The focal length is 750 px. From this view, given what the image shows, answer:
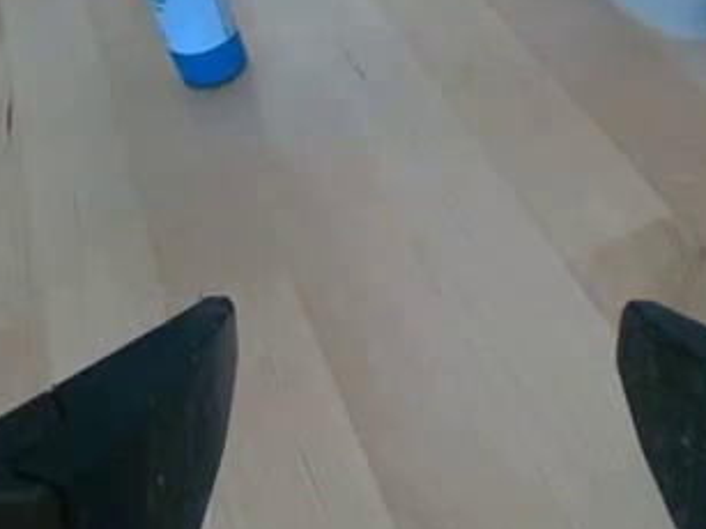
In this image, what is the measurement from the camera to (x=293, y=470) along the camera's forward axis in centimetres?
24.3

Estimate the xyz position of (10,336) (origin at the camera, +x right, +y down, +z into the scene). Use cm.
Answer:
(-13.2, 2.8, 28.9)

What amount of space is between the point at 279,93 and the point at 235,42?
1.33 inches

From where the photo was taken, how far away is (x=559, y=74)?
0.32 metres

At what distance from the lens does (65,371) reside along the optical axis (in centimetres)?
27.7

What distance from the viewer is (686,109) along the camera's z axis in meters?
0.30

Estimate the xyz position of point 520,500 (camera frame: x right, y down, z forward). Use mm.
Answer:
(51, 71, 226)

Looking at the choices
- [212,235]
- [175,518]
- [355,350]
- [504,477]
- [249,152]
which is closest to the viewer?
[175,518]

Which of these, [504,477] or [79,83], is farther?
[79,83]

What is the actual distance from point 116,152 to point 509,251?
18.5cm

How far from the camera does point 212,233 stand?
30.3 centimetres

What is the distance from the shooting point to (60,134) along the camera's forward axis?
1.155ft

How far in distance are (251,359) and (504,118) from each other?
14.8 centimetres

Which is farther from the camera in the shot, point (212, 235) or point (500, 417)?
point (212, 235)

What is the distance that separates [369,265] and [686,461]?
19.7 cm

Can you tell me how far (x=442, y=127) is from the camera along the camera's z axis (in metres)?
0.32

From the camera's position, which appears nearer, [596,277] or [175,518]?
[175,518]

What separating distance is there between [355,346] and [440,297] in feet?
0.12

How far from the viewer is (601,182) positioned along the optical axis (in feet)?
0.94

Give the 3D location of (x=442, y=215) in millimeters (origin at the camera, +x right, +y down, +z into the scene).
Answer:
(35, -20, 290)

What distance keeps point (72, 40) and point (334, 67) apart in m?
0.15

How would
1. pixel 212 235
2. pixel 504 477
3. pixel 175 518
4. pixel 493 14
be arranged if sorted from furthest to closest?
pixel 493 14, pixel 212 235, pixel 504 477, pixel 175 518

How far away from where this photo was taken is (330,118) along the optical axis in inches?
13.00
